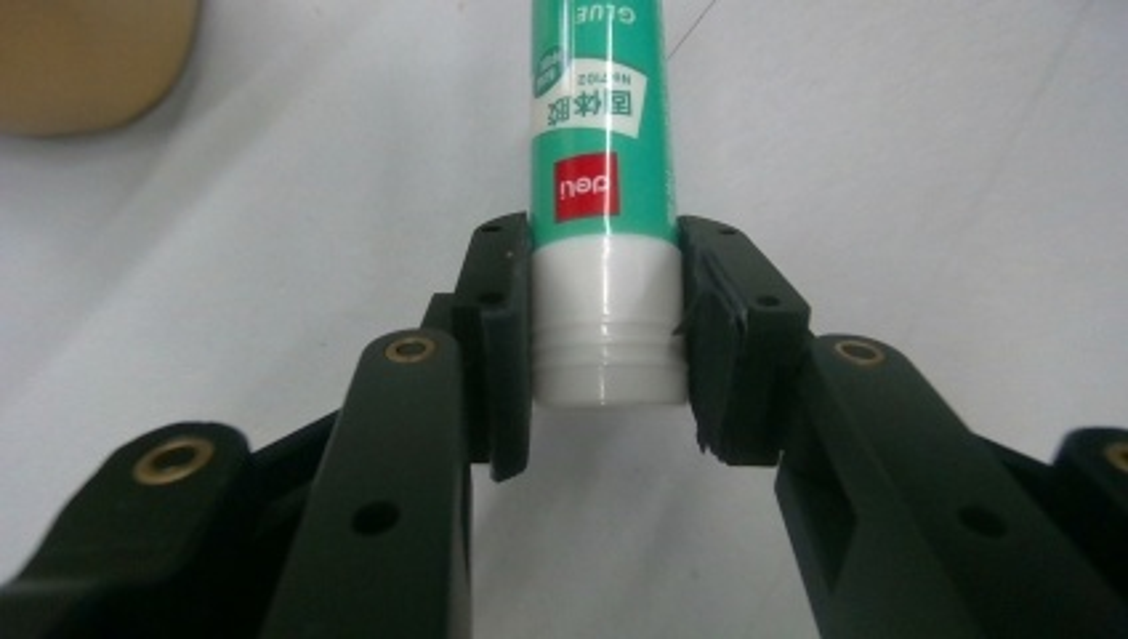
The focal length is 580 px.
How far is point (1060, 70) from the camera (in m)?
0.17
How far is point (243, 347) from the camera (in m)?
0.13
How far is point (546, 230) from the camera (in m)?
0.08
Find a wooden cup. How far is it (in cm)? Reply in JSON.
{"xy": [94, 59], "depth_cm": 12.1}
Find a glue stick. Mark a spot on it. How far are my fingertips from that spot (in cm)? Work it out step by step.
Where the fingertips would meet: pixel (589, 294), depth ≈ 10.8 cm
Glue stick: pixel (599, 161), depth ≈ 8.3 cm
Ahead = object depth − fingertip depth = 8.3 − 10.8 = -2.5 cm
Right of the fingertips ≈ 0.0 cm
Down from the fingertips ≈ -1.8 cm
Straight-line distance = √(ahead² + right² + down²) = √((-2.5)² + 0.0² + (-1.8)²) = 3.1 cm
